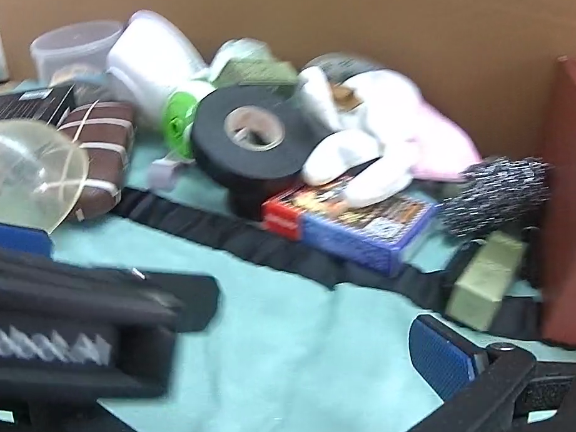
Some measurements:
distance from camera to the black tape roll: 30.2 centimeters
the black tape roll real width: 8.1 centimeters
